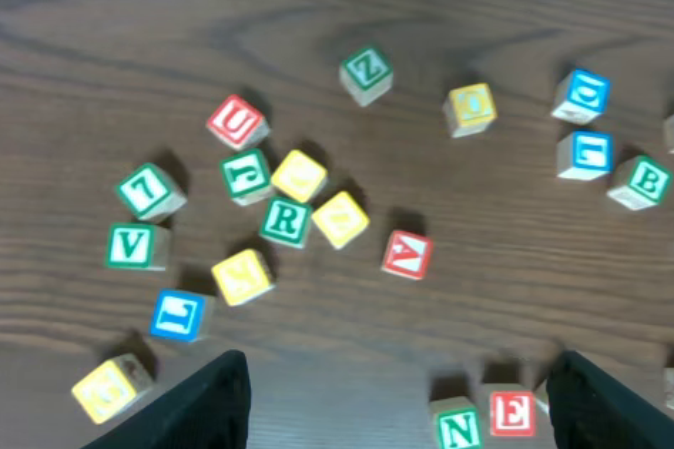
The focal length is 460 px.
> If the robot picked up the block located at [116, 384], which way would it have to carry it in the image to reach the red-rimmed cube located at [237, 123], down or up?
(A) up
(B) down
A
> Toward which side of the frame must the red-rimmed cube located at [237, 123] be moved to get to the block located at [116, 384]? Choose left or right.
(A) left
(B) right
A
